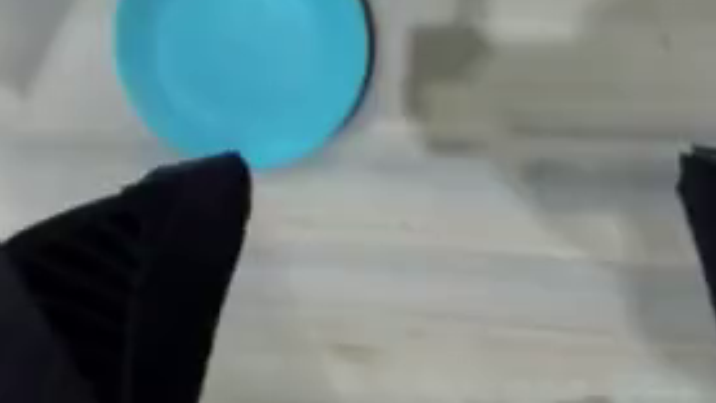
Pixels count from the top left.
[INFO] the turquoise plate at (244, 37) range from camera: 42 centimeters
